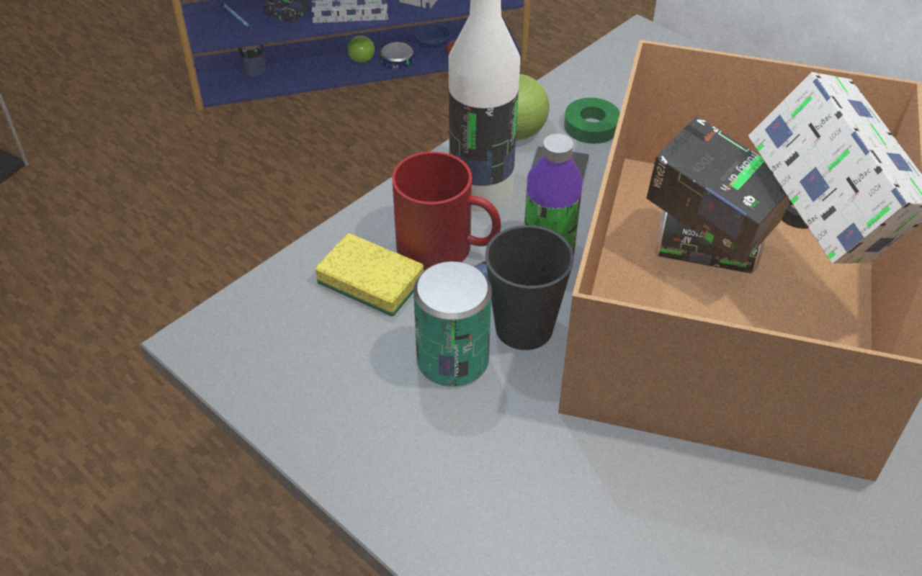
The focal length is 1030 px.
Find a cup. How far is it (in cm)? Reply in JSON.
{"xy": [527, 266], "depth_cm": 106.7}
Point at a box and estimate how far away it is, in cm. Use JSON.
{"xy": [717, 189], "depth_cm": 101.7}
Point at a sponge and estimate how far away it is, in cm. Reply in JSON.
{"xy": [369, 274], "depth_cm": 110.4}
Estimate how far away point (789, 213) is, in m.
1.180
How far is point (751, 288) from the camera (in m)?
1.122
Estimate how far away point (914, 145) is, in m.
1.053
